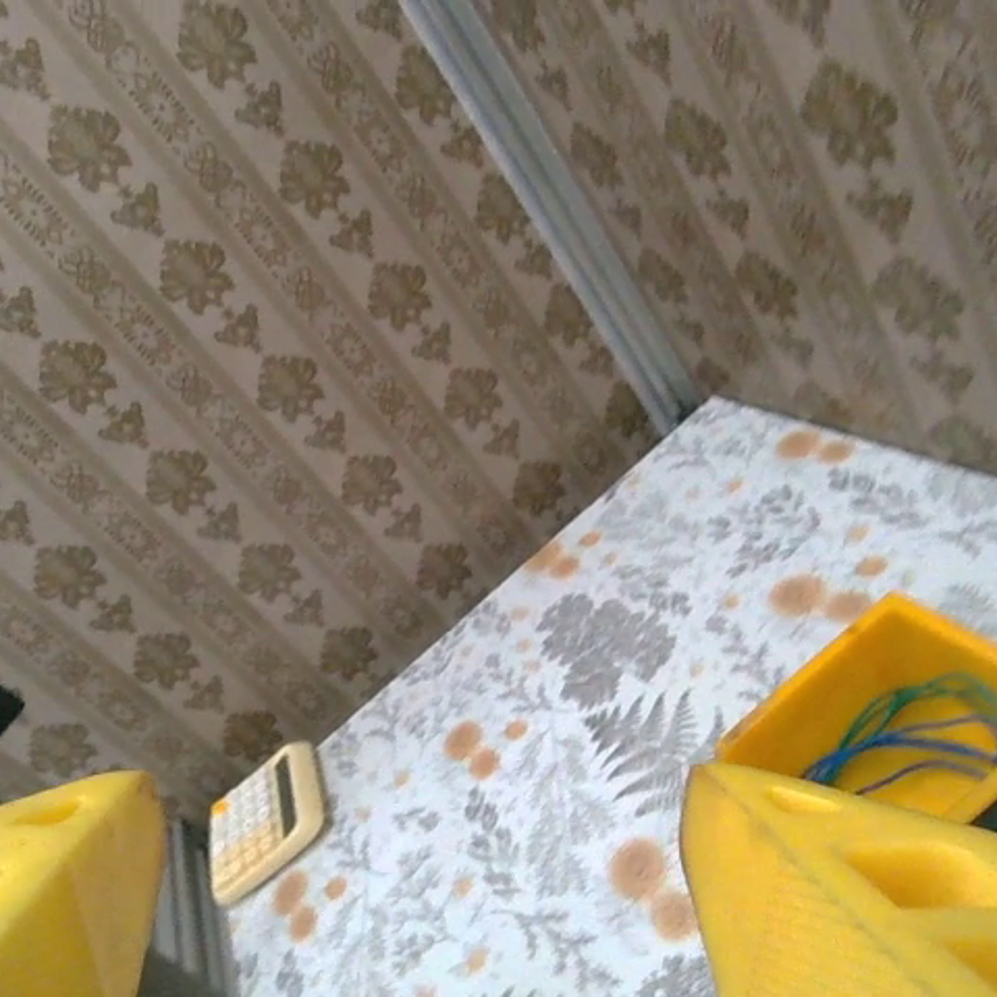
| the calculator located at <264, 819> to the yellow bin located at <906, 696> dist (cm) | 55.6 |
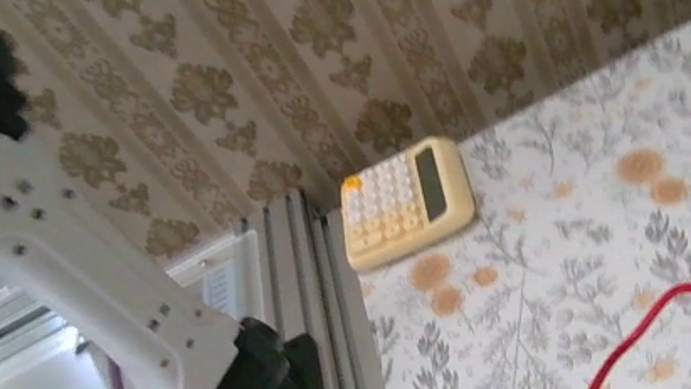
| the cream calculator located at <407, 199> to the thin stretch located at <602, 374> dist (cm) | 25.6 |
